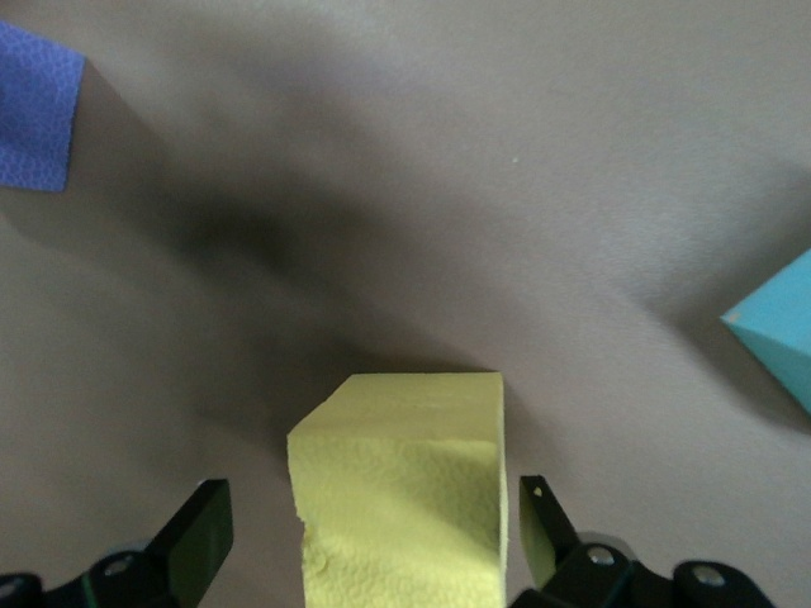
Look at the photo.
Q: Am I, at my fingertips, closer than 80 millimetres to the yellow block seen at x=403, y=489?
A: yes
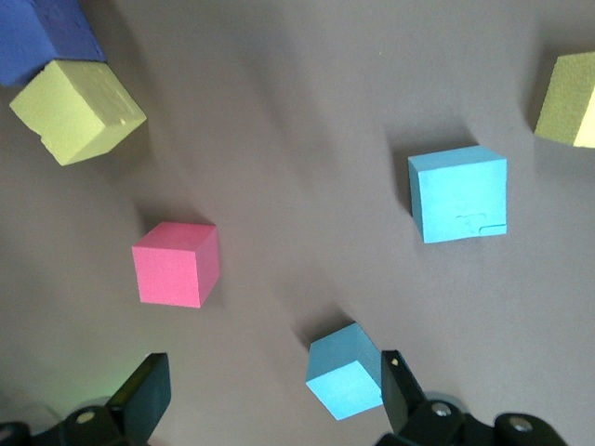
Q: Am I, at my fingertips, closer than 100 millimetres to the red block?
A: no
